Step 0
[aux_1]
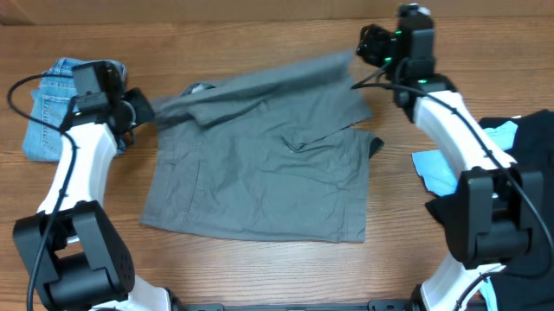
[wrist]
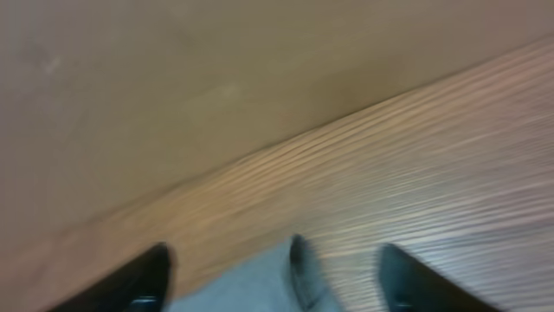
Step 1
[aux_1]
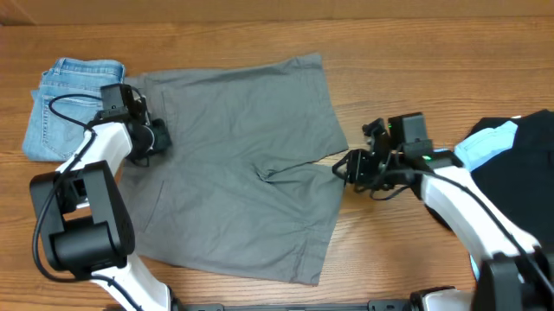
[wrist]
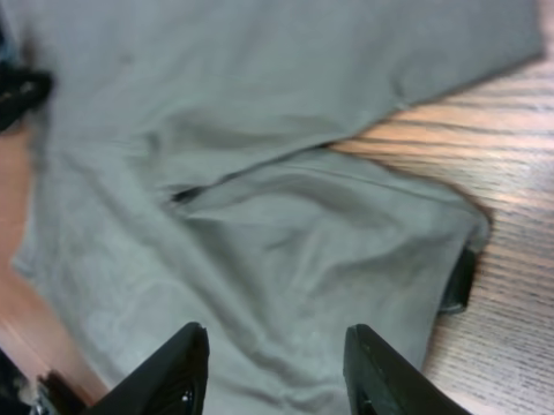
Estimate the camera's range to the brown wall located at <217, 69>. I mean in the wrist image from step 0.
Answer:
26.6 centimetres.
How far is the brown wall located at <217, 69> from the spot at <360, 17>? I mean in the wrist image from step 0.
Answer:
13.7 centimetres.
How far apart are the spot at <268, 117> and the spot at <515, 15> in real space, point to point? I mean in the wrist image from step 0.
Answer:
26.0 centimetres.
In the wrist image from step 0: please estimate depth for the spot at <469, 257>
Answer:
22.6 centimetres.
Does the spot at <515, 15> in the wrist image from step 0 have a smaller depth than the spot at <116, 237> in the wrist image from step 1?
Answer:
Yep.
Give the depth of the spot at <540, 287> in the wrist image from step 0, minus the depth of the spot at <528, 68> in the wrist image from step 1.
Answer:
5.0 centimetres.
